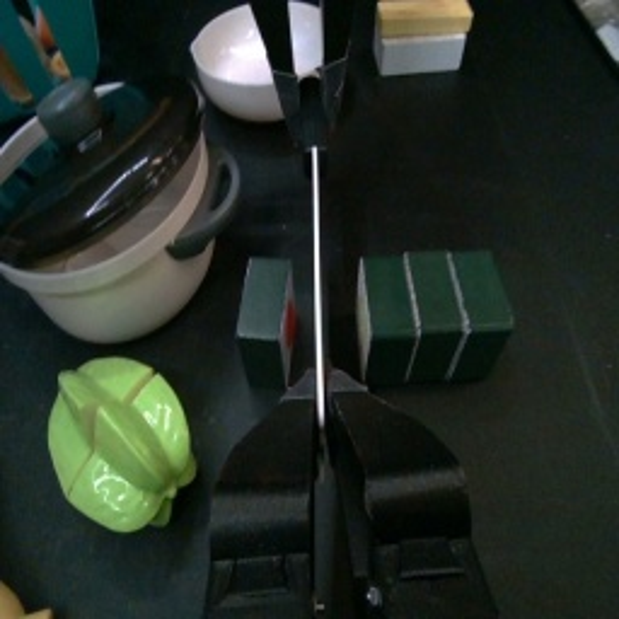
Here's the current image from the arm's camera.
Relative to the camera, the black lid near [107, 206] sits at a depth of 6.4in.
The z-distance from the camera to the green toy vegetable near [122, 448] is 6.2in.
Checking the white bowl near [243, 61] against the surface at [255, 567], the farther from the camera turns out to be the white bowl near [243, 61].
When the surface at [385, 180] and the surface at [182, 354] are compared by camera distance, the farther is the surface at [385, 180].
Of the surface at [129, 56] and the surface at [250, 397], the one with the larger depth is the surface at [129, 56].
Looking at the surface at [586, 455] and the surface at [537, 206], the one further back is the surface at [537, 206].
